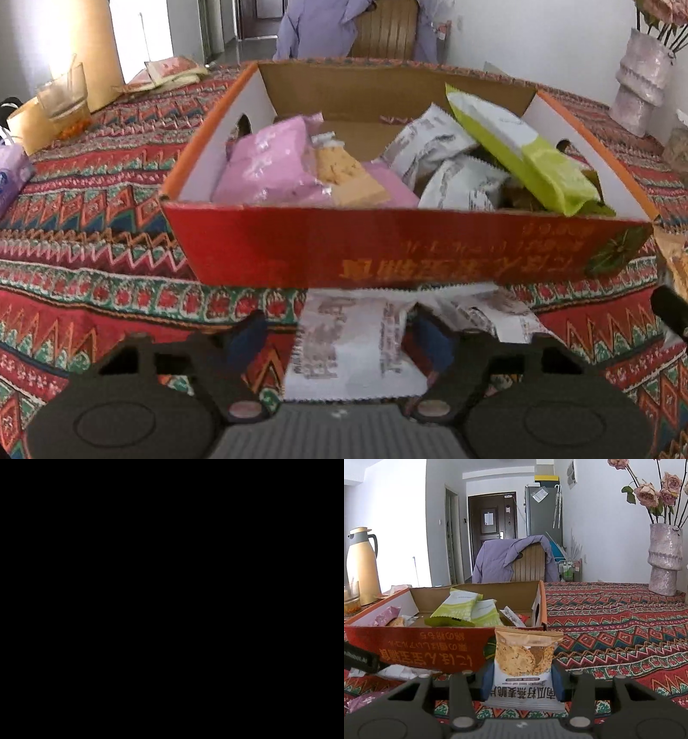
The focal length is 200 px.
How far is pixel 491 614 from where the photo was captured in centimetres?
27.8

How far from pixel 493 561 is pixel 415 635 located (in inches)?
42.33

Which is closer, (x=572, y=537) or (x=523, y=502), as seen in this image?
(x=572, y=537)

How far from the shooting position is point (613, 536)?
1189 mm

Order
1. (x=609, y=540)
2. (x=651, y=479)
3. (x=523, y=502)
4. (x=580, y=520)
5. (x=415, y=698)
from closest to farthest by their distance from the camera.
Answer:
(x=415, y=698) → (x=651, y=479) → (x=609, y=540) → (x=580, y=520) → (x=523, y=502)

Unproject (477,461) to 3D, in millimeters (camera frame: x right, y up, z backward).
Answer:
(-818, 2869, -3337)

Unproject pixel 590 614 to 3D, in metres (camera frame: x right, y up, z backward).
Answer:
(0.161, -0.032, -0.406)

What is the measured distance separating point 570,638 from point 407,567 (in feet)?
9.839

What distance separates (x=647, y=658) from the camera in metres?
0.229

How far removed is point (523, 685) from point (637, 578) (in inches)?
41.41

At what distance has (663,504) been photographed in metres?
0.419

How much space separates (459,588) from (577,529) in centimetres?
198.0

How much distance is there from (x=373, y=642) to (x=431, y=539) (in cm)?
294.7

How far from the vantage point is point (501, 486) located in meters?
4.265

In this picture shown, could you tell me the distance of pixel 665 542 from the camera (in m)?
0.483

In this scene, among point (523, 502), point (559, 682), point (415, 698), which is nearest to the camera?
point (415, 698)

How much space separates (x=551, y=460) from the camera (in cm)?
308.7

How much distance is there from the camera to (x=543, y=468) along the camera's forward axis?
3203 mm

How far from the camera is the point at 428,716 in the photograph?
52 mm

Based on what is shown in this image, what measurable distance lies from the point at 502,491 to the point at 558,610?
4698mm

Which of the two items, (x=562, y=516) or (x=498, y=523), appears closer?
(x=562, y=516)

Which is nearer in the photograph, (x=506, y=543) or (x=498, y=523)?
(x=506, y=543)

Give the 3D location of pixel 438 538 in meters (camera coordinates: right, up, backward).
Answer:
(-1.280, 1.012, -3.025)
